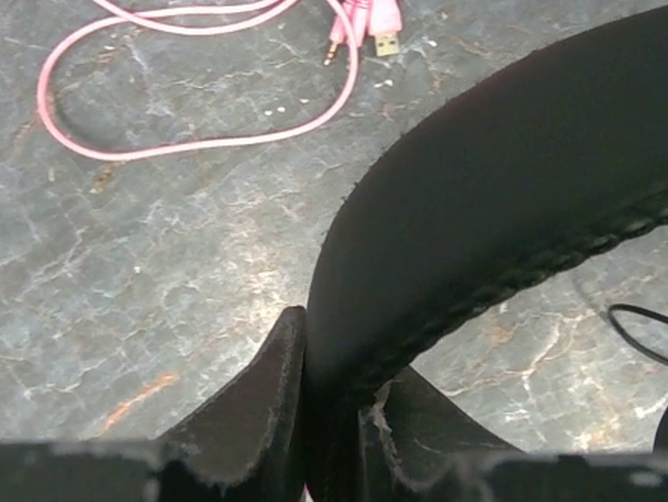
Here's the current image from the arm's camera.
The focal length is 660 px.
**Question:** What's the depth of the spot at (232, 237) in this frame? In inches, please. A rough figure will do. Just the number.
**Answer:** 15

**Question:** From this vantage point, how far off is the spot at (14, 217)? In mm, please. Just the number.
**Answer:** 374

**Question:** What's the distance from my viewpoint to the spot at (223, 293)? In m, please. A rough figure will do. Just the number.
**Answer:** 0.37

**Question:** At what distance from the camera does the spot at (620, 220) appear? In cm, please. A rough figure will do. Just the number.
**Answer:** 7

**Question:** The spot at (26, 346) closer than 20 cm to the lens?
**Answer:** No

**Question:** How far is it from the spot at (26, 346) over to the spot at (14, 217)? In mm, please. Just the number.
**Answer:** 75

